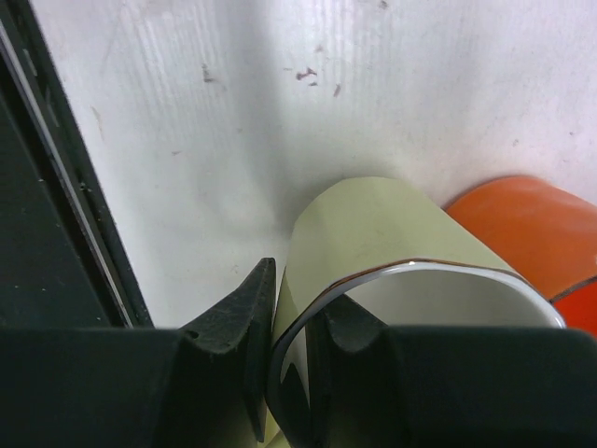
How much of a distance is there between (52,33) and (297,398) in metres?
0.172

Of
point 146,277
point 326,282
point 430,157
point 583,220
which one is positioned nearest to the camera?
point 326,282

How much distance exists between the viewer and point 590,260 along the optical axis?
131 mm

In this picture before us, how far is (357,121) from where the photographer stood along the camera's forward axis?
177mm

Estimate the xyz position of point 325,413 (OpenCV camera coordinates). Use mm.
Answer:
(5, 33, 63)

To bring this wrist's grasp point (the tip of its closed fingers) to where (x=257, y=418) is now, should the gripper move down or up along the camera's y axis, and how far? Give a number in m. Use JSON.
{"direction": "down", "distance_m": 0.024}

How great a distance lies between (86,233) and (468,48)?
8.44 inches

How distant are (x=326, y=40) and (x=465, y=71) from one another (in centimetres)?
6.7

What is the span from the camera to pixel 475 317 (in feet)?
0.462

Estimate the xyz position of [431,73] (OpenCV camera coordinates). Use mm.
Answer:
(62, -69, 168)

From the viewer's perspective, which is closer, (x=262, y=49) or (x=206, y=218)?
(x=262, y=49)

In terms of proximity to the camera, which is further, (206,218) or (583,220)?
(206,218)

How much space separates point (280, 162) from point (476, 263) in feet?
0.352

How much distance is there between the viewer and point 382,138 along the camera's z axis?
0.182 meters

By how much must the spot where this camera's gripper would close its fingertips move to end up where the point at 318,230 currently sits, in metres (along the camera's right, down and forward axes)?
(0.012, -0.016, 0.001)

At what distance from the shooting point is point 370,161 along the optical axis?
0.617 ft

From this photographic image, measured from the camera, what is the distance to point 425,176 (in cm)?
19.4

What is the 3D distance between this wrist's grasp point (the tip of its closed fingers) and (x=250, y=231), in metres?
0.061

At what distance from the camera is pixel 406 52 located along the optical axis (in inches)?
6.42

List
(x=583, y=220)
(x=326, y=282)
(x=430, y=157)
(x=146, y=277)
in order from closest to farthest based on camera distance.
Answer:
(x=326, y=282) → (x=583, y=220) → (x=430, y=157) → (x=146, y=277)

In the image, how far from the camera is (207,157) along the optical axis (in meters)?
0.181

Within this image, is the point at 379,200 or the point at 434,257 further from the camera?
the point at 379,200

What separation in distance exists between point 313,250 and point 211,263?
0.318ft

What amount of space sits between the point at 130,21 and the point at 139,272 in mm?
130

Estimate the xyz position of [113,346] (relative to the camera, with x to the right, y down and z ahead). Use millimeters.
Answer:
(-16, 11, 33)

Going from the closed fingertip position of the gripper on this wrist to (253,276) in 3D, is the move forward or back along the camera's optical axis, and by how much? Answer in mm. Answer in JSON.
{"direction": "back", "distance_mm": 29}

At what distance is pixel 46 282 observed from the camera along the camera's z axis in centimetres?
21.2
